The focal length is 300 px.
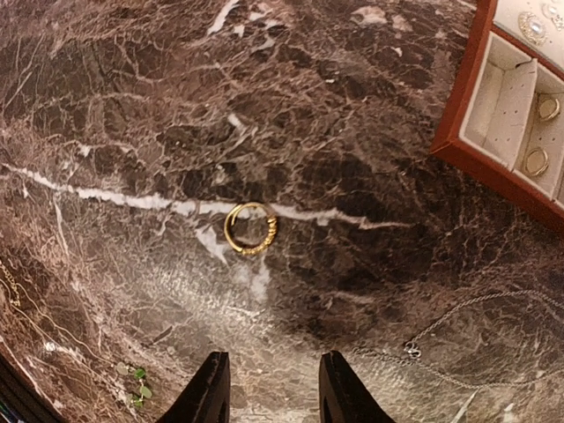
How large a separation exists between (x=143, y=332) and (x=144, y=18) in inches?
7.06

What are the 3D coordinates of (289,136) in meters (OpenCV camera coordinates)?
(0.007, -0.032, 0.126)

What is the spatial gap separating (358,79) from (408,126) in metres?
0.03

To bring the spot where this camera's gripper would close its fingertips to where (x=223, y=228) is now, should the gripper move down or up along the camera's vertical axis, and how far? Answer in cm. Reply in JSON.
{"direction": "up", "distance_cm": 4.5}

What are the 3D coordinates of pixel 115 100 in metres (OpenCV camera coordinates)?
(-0.088, -0.062, 0.145)

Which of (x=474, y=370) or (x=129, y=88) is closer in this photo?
(x=474, y=370)

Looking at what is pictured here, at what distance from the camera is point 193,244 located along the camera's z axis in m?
0.14

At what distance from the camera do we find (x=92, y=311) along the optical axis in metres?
0.15

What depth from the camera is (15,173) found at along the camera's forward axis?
167 millimetres

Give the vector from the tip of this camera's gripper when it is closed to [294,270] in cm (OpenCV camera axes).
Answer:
(0.9, -2.7, 3.4)

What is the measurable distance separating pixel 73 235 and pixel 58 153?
0.176 feet

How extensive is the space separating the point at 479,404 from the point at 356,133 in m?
0.15

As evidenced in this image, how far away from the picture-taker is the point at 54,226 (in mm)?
157

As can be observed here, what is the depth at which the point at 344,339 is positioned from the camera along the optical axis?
12.4cm

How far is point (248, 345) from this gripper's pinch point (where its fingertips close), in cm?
4.2

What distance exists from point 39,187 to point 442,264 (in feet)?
0.78

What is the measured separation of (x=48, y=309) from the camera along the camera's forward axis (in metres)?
0.16

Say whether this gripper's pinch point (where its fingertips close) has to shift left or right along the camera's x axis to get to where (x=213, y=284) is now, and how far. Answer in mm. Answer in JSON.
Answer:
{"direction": "left", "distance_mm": 28}

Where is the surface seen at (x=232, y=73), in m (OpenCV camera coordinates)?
(-0.019, -0.065, 0.131)

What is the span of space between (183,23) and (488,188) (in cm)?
17.1

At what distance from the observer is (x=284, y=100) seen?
126mm

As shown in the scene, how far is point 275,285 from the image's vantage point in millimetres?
129

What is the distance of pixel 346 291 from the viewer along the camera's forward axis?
12.3 centimetres

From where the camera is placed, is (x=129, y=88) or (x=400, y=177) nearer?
(x=400, y=177)
